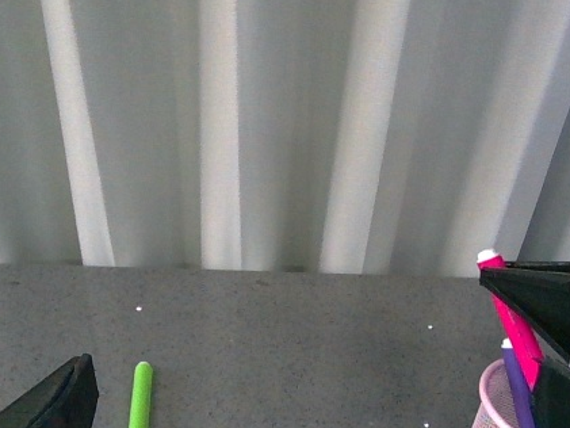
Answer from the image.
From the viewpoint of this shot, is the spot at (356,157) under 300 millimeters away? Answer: no
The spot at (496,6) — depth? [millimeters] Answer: approximately 569 millimeters
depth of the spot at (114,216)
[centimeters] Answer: approximately 60.2 centimeters
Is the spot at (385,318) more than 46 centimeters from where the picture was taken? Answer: yes
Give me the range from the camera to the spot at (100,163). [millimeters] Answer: approximately 564 millimeters
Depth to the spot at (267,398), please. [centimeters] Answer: approximately 46.7 centimeters
